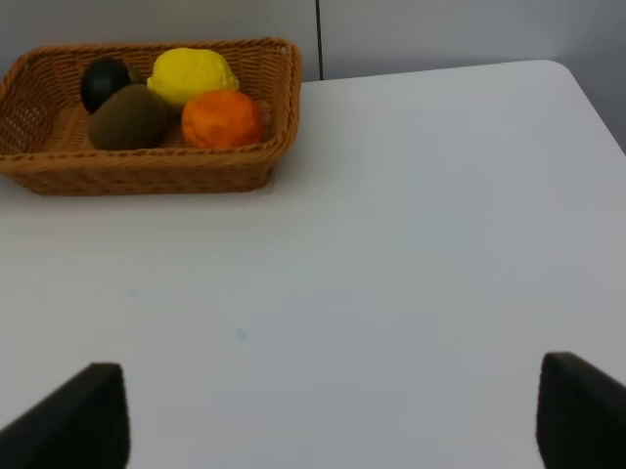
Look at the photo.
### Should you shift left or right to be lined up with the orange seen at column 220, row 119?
Left, that's it.

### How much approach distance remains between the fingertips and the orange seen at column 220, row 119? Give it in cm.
42.2 centimetres forward.

